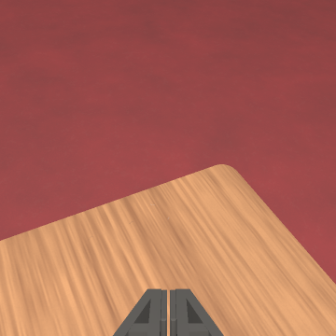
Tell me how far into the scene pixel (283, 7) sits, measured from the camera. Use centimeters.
About 47.2 centimeters

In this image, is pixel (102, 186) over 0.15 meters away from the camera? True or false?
True

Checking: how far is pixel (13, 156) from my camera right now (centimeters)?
About 24.2 centimeters

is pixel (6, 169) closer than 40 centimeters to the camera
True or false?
True

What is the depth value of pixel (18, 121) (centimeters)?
About 26.7 centimeters

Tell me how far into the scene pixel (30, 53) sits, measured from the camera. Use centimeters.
About 33.6 centimeters

